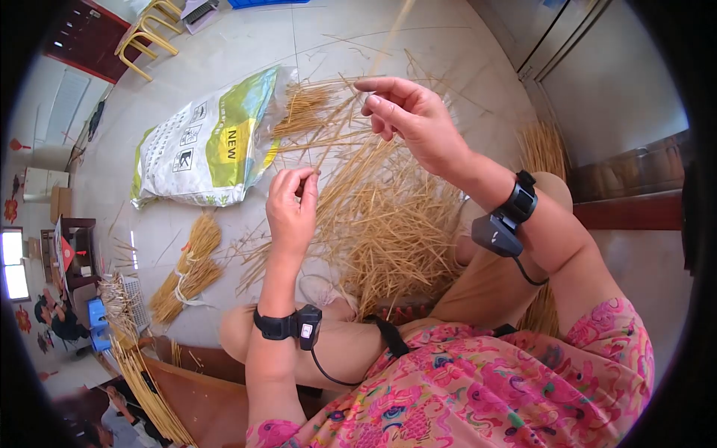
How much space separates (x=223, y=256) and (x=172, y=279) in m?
0.35

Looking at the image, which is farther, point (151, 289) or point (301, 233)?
point (151, 289)

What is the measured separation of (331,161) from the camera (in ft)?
2.45

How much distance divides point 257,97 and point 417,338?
33.12 inches

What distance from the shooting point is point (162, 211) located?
2.854 feet

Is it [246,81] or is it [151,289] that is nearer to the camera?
[246,81]

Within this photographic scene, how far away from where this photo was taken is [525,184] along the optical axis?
197 mm

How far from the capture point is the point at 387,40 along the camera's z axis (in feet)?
2.37

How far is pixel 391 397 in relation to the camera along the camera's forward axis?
21.5 centimetres

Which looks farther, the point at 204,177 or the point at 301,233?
the point at 204,177

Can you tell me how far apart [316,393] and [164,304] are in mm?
807

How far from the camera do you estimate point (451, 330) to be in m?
0.35

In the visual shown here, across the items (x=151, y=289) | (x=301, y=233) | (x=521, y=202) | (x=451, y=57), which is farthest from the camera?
(x=151, y=289)

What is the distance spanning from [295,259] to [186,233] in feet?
3.08

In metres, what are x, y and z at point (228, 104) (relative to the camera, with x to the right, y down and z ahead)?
(-0.457, -0.427, 0.701)

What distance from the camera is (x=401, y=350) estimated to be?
1.113 ft

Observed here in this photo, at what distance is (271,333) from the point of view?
28.0 cm

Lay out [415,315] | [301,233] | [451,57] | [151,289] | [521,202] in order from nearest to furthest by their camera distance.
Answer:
1. [521,202]
2. [301,233]
3. [415,315]
4. [451,57]
5. [151,289]

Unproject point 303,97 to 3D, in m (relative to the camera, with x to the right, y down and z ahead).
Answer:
(-0.175, -0.445, 0.756)

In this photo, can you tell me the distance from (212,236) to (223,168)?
26.1 cm

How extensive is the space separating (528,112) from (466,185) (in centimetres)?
75.9

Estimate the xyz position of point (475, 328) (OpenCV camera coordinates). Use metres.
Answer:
(0.234, 0.208, 0.348)

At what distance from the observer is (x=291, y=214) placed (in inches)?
11.09
